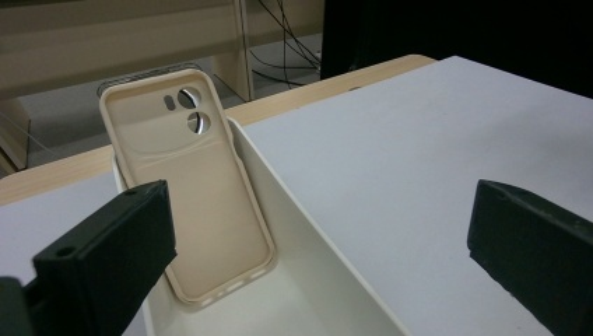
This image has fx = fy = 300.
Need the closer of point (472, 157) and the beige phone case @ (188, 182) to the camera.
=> The beige phone case @ (188, 182).
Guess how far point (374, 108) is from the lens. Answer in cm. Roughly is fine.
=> Around 47 centimeters.
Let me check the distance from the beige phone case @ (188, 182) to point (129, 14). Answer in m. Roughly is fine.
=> Around 1.44 meters.
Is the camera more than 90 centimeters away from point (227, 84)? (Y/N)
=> Y.
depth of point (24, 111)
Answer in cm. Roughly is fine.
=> Around 174 centimeters.
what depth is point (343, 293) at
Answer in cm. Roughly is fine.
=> Around 16 centimeters.
